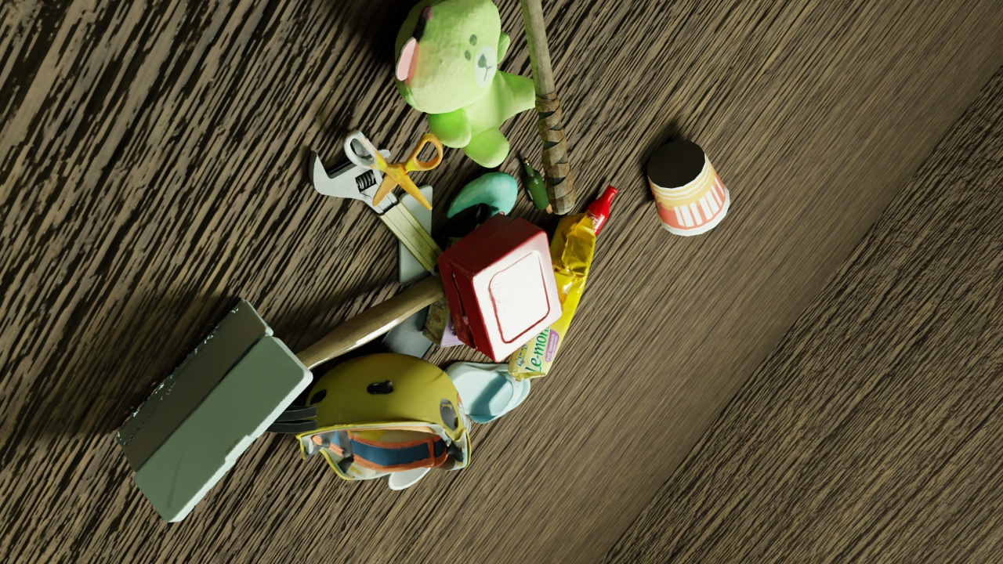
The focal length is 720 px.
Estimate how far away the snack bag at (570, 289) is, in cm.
108.9
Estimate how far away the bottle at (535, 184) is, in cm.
97.4
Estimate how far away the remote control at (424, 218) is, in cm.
88.7
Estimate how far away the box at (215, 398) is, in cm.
72.4
